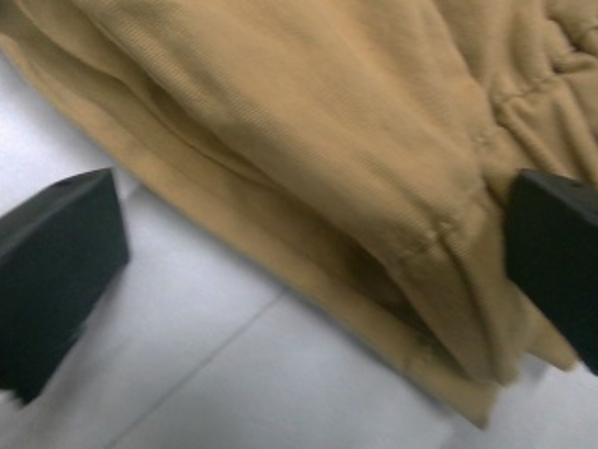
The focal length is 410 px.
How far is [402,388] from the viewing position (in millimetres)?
97

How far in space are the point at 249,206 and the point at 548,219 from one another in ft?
0.183

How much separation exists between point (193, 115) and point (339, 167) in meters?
0.029

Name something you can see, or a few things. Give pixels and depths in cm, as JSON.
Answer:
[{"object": "stacked hem", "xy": [449, 309], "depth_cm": 8.0}]

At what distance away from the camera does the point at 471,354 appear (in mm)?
82

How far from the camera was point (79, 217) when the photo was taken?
0.225 ft

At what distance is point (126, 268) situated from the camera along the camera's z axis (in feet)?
0.300

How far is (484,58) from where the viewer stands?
8.9 cm

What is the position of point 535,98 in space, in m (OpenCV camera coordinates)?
(0.049, -0.026, 0.087)

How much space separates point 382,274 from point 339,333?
0.068 ft

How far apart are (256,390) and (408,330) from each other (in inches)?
1.42

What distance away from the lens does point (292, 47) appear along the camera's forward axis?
2.93 inches

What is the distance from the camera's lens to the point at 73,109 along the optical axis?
8.6 cm

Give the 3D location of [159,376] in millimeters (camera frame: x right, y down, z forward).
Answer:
(-31, 34, 88)

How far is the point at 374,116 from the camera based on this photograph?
7.5 cm
